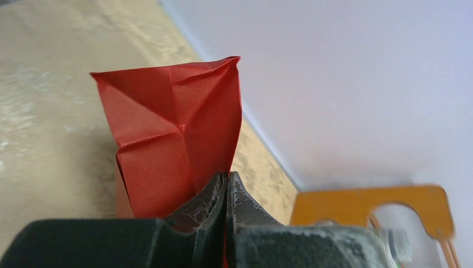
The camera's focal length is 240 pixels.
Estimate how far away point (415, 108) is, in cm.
39.9
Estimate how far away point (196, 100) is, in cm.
14.7
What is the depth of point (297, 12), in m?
0.367
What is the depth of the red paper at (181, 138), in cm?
15.6
